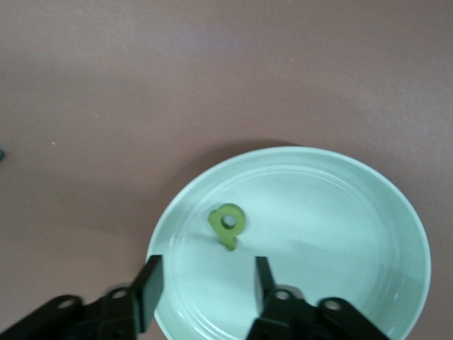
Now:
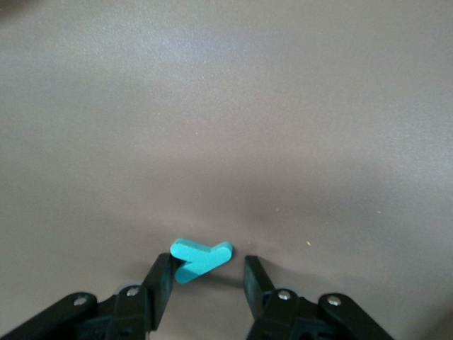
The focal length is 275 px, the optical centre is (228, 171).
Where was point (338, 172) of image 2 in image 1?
[59, 86]
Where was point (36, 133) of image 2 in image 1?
out of view
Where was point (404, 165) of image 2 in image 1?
[104, 77]
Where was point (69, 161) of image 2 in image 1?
out of view
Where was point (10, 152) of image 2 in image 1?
out of view
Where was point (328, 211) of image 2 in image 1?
[60, 117]
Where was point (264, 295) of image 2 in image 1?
on the gripper
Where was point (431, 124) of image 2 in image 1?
[115, 43]
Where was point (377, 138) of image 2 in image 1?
[80, 57]
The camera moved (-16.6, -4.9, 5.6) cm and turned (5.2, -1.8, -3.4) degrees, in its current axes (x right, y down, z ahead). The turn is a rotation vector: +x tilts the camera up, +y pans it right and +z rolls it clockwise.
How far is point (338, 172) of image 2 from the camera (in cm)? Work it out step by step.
Match in image 1: (59, 86)
Lens distortion: small
Corrected for the turn = (59, 86) rotated by (-5.2, 1.8, 3.4) degrees = (79, 105)
Disparity in x = 79 - 338 = -259 px
Pixels from centre = 79 - 228 = -149 px
Depth = (focal length * move right - pixels from centre * move ahead) / disparity = (275 * (-16.6) - (-149) * 5.6) / (-259) = (-4565 - (-834.4)) / (-259) = -3730.6 / (-259) = 14.4 cm
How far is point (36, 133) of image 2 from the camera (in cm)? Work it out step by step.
Match in image 1: out of view, so can't triangulate
Depth ≈ 15.1 cm
